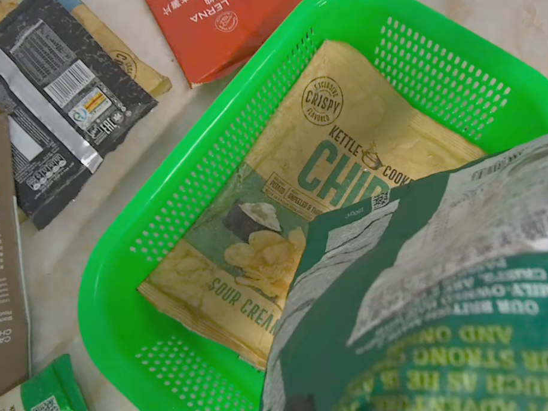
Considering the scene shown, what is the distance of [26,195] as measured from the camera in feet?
1.291

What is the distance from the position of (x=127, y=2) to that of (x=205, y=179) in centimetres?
26.6

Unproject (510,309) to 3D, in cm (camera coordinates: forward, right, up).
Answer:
(7.2, 4.4, -1.8)

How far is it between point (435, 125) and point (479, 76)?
6.9 centimetres

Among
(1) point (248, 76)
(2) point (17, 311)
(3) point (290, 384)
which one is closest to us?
(3) point (290, 384)

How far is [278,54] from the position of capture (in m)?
0.345

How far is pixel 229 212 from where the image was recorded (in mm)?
370

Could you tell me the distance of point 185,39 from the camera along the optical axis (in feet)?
1.430

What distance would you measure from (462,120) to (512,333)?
0.360 m

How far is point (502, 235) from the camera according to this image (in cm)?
8.3

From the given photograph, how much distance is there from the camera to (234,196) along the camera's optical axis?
0.372 meters

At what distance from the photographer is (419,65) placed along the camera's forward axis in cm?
37.0

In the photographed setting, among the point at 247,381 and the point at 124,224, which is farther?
the point at 247,381

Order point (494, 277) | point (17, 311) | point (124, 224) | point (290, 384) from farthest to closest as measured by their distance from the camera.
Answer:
point (17, 311)
point (124, 224)
point (290, 384)
point (494, 277)

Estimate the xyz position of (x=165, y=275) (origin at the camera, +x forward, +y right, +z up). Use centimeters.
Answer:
(34.5, -8.7, -5.3)

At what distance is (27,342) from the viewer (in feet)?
1.233

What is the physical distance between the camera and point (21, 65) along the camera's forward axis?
0.409 meters

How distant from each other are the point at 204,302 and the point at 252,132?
0.144 metres

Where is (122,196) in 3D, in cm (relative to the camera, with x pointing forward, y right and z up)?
(41.5, -15.0, 0.9)

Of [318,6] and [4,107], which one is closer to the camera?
[318,6]

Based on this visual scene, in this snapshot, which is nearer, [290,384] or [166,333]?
[290,384]

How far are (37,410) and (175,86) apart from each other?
0.303m

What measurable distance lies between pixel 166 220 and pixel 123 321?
76 mm
